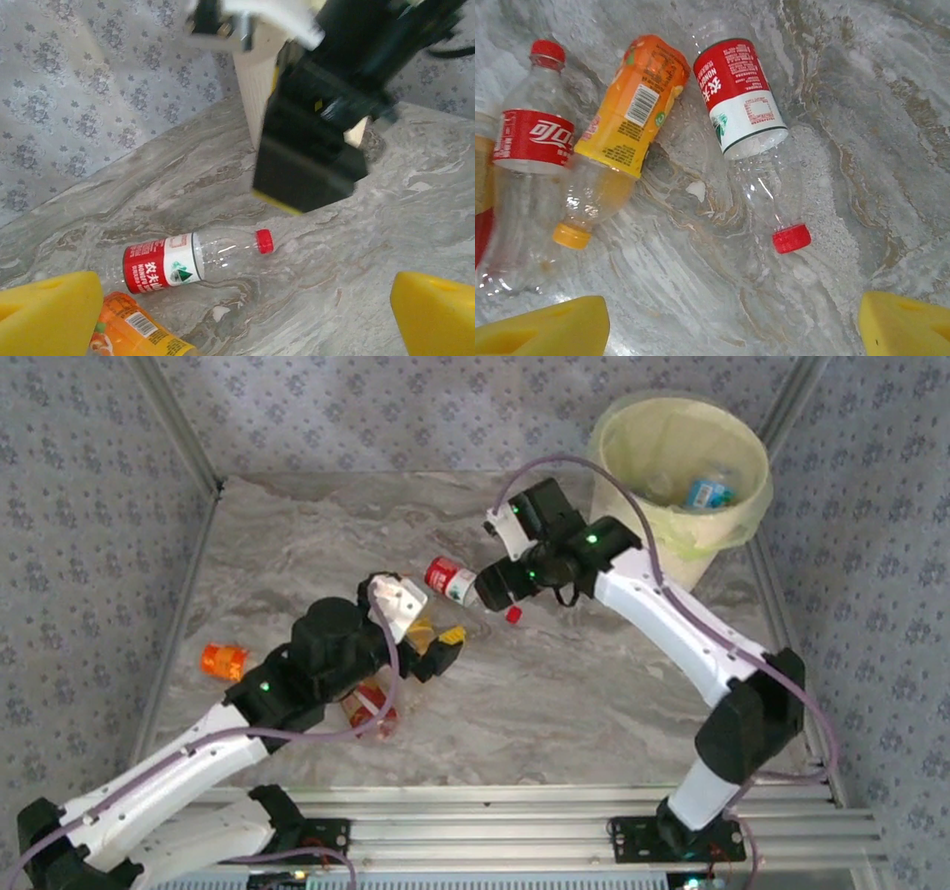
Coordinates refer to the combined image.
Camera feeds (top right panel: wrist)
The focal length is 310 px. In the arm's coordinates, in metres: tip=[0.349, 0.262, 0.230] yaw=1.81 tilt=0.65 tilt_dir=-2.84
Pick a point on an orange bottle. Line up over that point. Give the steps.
Orange bottle: at (630, 119)
Going straight down, the gripper lands at: (743, 272)
Error right in the picture ≈ -0.094 m
Error up in the picture ≈ 0.134 m
Picture right, in the arm's axes = (cos(yaw), sin(yaw)) = (cos(1.81), sin(1.81)) = (-0.237, 0.972)
Picture up, in the arm's axes = (-sin(yaw), cos(yaw)) = (-0.972, -0.237)
Move = error right * picture right + error up * picture up = -0.094 * (-0.237, 0.972) + 0.134 * (-0.972, -0.237) = (-0.108, -0.123) m
Target = tip + move = (0.349, 0.262) + (-0.108, -0.123) = (0.241, 0.139) m
Distance to move = sqrt((-0.108)^2 + (-0.123)^2) = 0.164 m
Already lined up (within 0.02 m)? 0.164 >= 0.02, so no
